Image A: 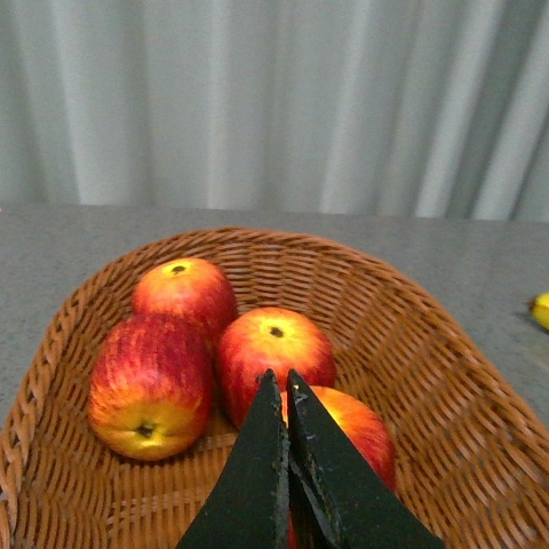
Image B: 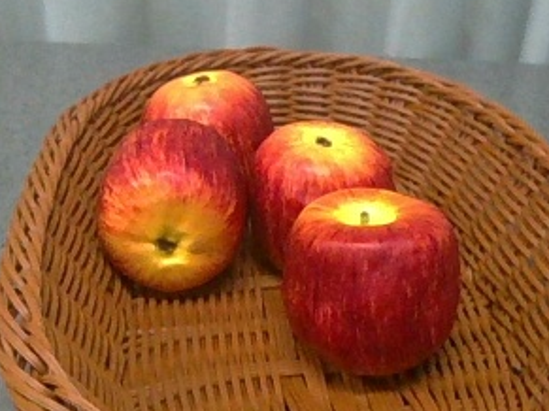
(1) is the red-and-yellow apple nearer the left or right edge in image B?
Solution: right
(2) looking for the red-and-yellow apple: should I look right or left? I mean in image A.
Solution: left
